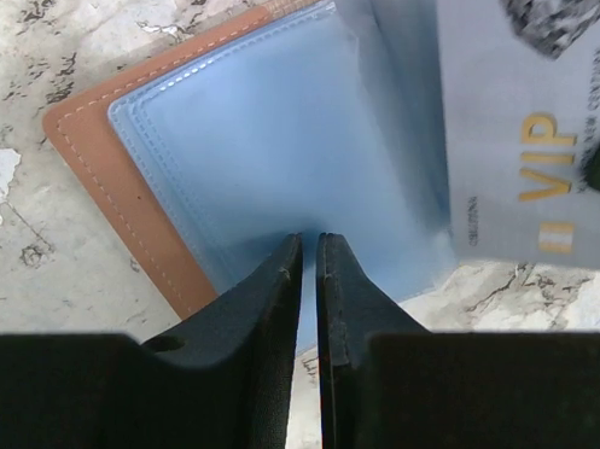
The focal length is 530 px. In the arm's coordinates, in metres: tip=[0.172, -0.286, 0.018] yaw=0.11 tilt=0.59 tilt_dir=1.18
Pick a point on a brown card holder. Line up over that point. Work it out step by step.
Brown card holder: at (266, 124)
Spot straight below the gripper: (302, 230)
Error right in the image ≈ -0.011 m
Error up in the image ≈ 0.035 m
Image right, in the arm's axes = (cos(yaw), sin(yaw)) = (cos(0.11), sin(0.11)) = (0.994, 0.110)
Image up, in the arm's axes = (-sin(yaw), cos(yaw)) = (-0.110, 0.994)
Move = error right × image right + error up × image up = -0.011 × (0.994, 0.110) + 0.035 × (-0.110, 0.994) = (-0.015, 0.034) m
Goal = tip + move = (0.172, -0.286) + (-0.015, 0.034) = (0.157, -0.252) m
Length of the move = √((-0.015)² + 0.034²) = 0.037 m
Lined up before the move (within 0.02 m)? 0.037 ≥ 0.02, so no
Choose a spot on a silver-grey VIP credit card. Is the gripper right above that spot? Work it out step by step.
Silver-grey VIP credit card: at (566, 100)
Spot straight below the gripper: (302, 230)
Error right in the image ≈ 0.048 m
Error up in the image ≈ 0.046 m
Image right, in the arm's axes = (cos(yaw), sin(yaw)) = (cos(0.11), sin(0.11)) = (0.994, 0.110)
Image up, in the arm's axes = (-sin(yaw), cos(yaw)) = (-0.110, 0.994)
Move = error right × image right + error up × image up = 0.048 × (0.994, 0.110) + 0.046 × (-0.110, 0.994) = (0.043, 0.051) m
Goal = tip + move = (0.172, -0.286) + (0.043, 0.051) = (0.215, -0.235) m
Length of the move = √(0.043² + 0.051²) = 0.067 m
Lined up (within 0.02 m)? 0.067 ≥ 0.02, so no
